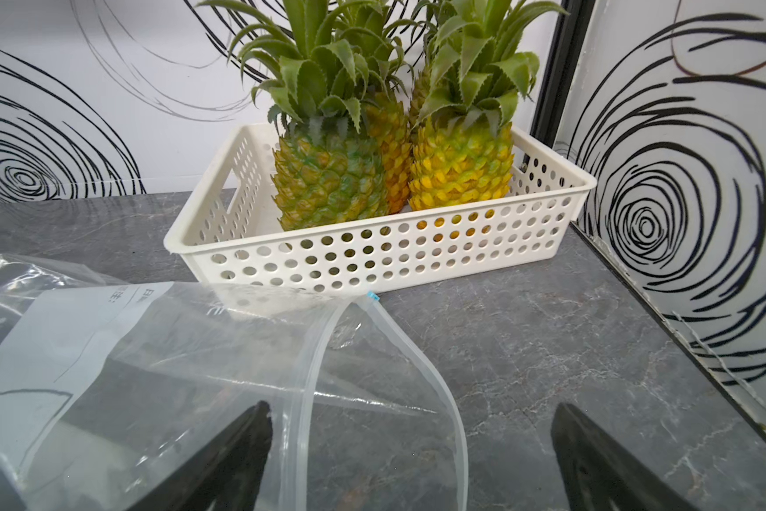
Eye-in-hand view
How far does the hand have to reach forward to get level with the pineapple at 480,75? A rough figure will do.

16 cm

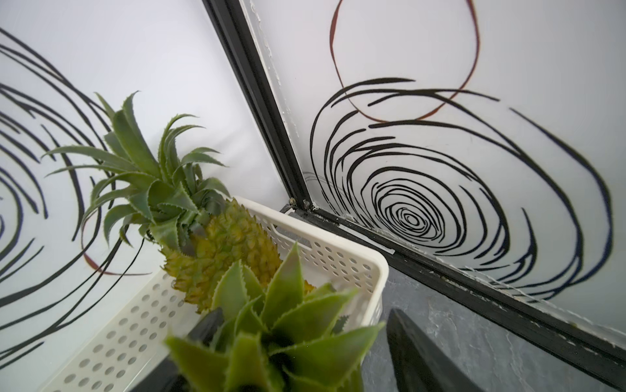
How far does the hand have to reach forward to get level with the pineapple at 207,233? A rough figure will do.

10 cm

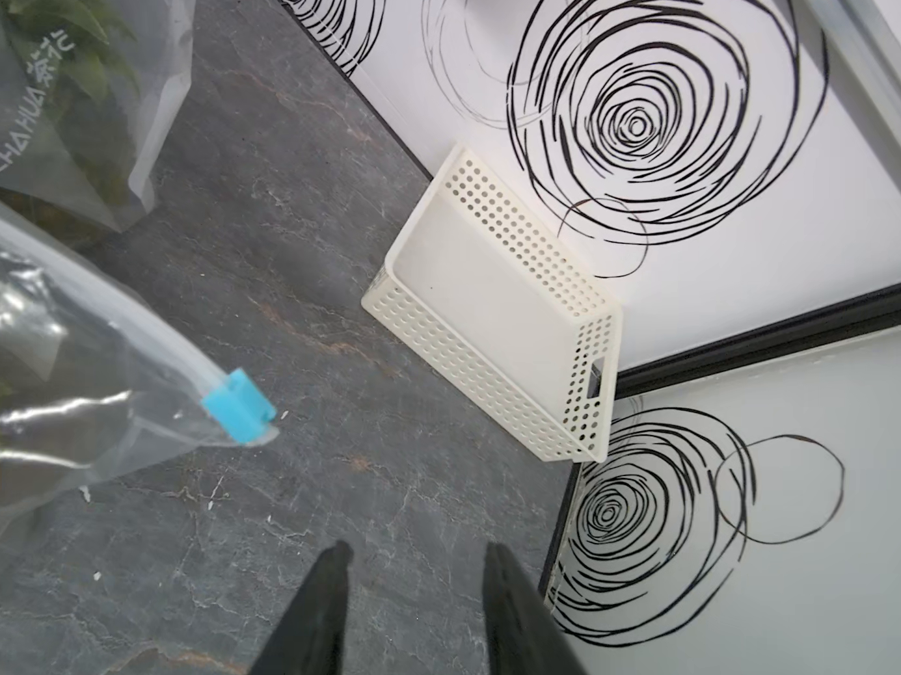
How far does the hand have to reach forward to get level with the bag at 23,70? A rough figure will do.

16 cm

